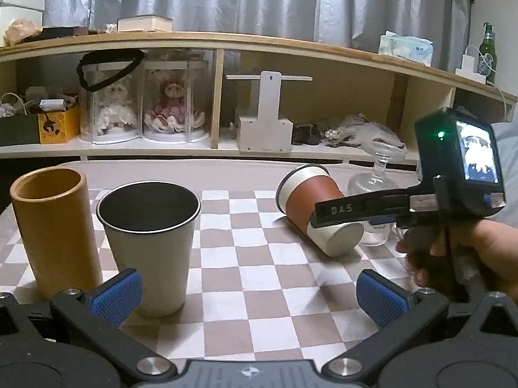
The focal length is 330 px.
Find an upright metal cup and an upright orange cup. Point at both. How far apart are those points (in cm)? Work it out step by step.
Upright metal cup: at (148, 240), depth ≈ 22.0 cm
Upright orange cup: at (55, 231), depth ≈ 22.0 cm
Gap across the image ≈ 8.1 cm
Depth gap = 22.0 - 22.0 = 0.0 cm
Straight-line distance = √(gap across the image² + depth gap²) = √(8.1² + 0.0²) = 8.1 cm
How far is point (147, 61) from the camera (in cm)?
76.3
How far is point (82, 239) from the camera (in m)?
0.242
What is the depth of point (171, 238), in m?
0.227
